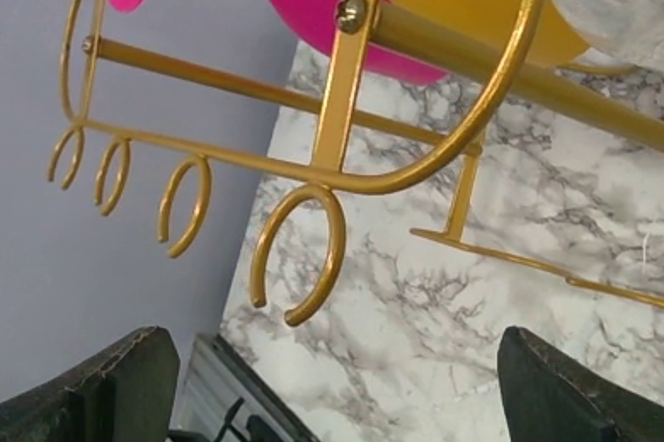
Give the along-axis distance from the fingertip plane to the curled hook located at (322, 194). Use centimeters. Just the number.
3.0
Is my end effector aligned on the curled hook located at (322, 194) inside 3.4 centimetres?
yes
